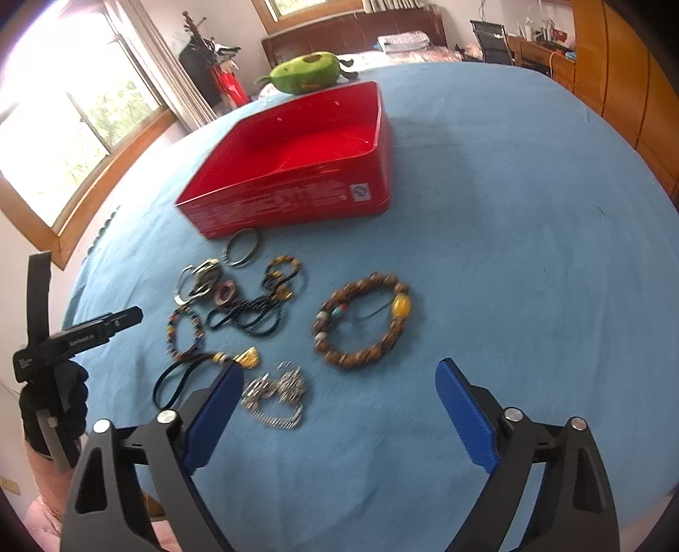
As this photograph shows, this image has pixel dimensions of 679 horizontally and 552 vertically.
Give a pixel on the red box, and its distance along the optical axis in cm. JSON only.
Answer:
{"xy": [296, 169], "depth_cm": 20.9}

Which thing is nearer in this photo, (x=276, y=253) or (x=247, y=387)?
(x=247, y=387)

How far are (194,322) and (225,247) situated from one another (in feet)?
0.321

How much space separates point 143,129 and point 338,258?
2.122m

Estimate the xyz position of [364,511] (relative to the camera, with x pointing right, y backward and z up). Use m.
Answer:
(0.018, -0.133, -0.155)

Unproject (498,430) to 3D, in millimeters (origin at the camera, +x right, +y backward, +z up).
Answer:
(51, -64, -45)

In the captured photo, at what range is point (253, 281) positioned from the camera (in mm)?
256

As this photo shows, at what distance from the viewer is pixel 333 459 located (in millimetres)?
158

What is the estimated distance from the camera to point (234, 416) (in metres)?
0.193

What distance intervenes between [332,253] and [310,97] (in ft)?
0.932

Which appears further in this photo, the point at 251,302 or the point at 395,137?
the point at 395,137

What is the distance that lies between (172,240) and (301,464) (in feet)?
1.220

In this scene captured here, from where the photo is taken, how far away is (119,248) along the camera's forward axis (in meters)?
0.446

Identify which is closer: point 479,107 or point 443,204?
point 443,204

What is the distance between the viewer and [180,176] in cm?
50.7

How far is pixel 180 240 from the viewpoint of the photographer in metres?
0.346

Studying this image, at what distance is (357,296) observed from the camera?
0.215m

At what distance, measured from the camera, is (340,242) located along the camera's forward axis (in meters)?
0.247
